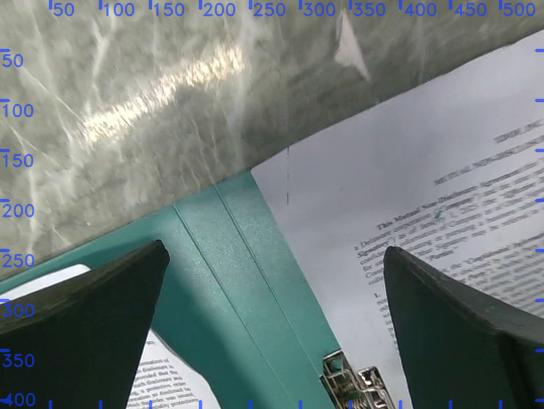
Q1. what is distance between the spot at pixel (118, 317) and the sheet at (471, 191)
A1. About 0.146 meters apart.

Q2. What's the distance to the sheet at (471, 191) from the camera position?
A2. It's about 0.168 meters away.

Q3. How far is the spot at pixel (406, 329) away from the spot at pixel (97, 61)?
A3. Around 0.146 meters.

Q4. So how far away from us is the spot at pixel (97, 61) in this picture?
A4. Roughly 0.153 meters from the viewpoint.

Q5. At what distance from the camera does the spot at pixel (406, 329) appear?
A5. About 0.118 meters.

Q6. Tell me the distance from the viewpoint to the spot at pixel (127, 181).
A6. Looks like 0.171 meters.

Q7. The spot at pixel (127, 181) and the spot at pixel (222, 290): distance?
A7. They're about 0.066 meters apart.

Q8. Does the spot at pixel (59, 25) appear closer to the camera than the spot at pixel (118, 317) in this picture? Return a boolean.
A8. false

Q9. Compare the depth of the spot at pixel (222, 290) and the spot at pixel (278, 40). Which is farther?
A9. The spot at pixel (222, 290) sits farther back.

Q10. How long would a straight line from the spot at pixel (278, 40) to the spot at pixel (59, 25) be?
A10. Just about 0.082 meters.

